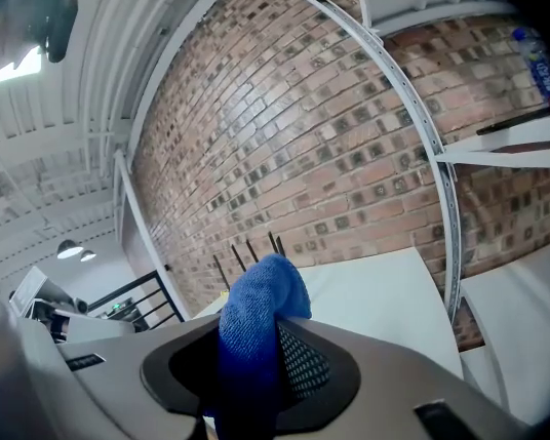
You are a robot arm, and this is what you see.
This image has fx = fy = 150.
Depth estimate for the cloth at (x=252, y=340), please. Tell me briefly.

Estimated at 7.3 centimeters.

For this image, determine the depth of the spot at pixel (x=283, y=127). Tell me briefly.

That's 56.5 centimeters.

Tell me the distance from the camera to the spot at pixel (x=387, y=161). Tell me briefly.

I'd estimate 43.7 centimeters.

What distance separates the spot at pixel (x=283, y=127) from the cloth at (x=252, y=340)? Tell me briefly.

About 65.4 centimeters, straight-line.

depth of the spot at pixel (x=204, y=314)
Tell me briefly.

55.3 centimeters from the camera.

